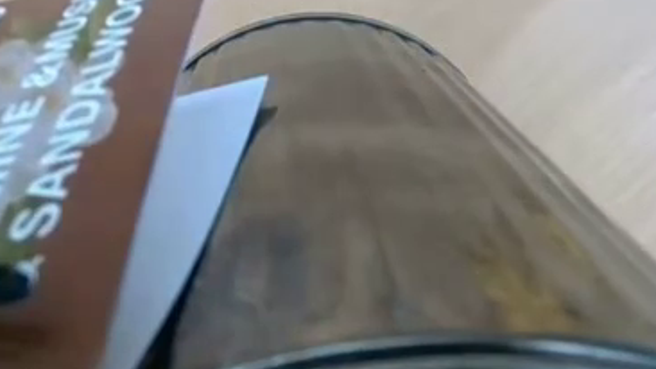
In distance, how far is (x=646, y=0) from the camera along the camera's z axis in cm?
28.4

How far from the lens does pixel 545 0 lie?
284 mm

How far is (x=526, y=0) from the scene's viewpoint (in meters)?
0.285

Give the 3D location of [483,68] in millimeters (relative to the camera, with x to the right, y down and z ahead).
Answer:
(73, -54, 291)

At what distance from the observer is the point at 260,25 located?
0.285 meters

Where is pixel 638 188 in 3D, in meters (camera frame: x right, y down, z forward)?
(0.152, 0.003, 0.300)

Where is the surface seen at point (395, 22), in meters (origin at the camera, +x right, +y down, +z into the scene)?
(0.031, -0.076, 0.287)

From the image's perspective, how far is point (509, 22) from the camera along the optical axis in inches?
11.28

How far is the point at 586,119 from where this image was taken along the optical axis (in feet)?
0.966

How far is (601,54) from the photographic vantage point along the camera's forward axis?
288mm

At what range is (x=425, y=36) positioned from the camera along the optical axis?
0.288 meters

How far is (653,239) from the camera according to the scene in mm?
305
